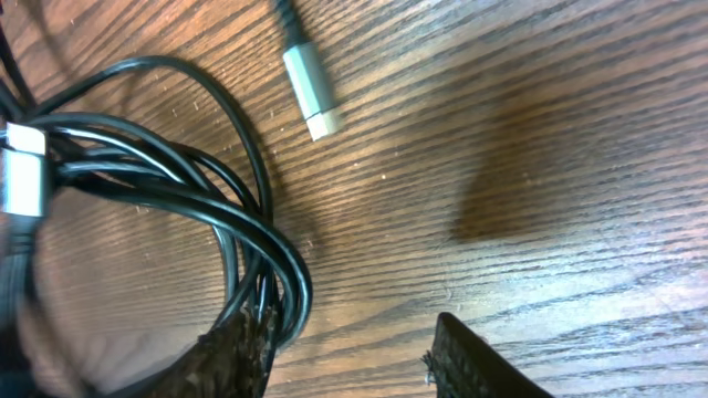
- If the gripper shifted slightly left, as seen from its camera, would its distance to the white plug at 20,166 become smaller or larger?
A. larger B. smaller
- B
- Picture this frame reflected across its vertical center line. On which side of the silver-tipped plug at 308,94, left or right, does the white plug at 20,166 land?
A. right B. left
- A
